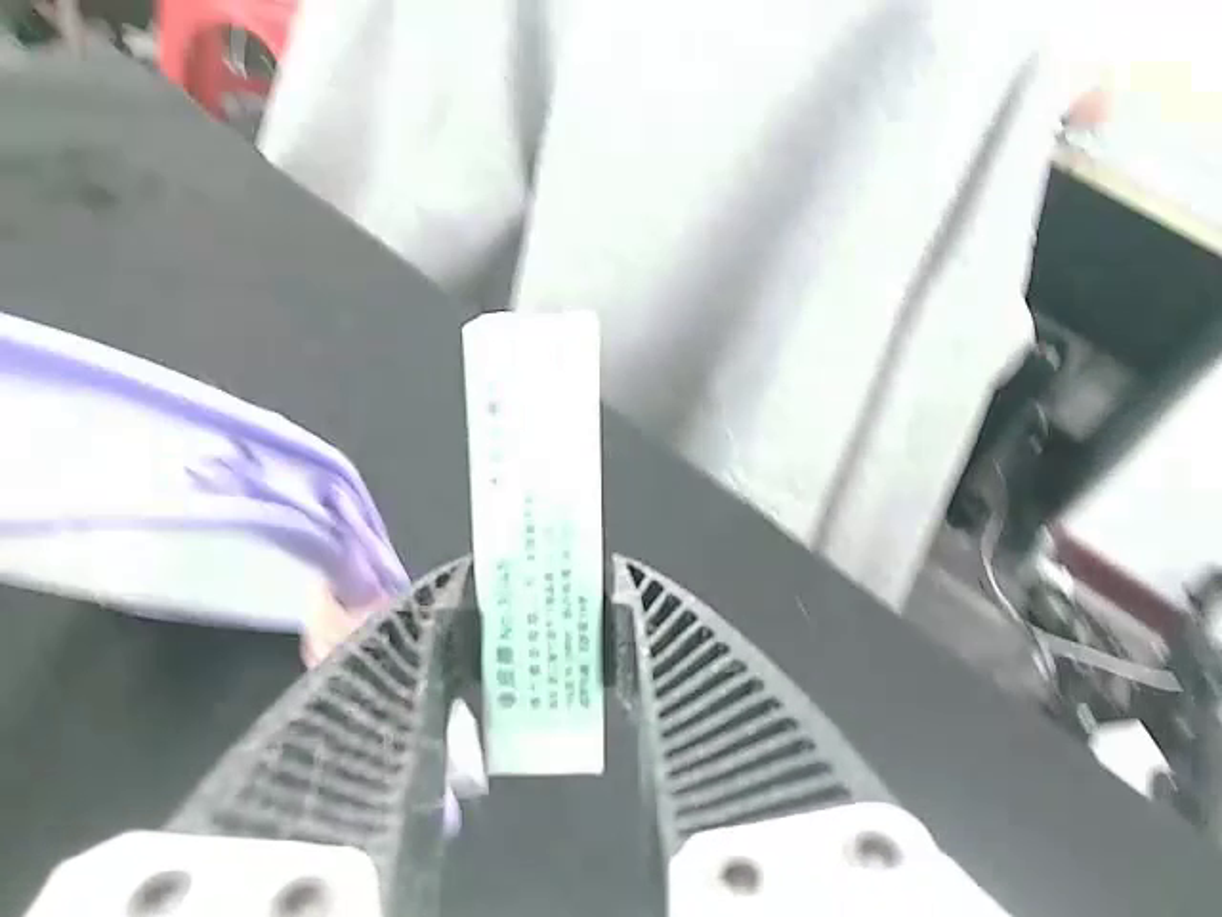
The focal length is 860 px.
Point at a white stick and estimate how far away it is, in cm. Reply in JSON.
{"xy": [537, 554], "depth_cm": 12.5}
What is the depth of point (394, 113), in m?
0.739
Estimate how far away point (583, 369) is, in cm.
12.1
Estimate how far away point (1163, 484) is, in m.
1.759
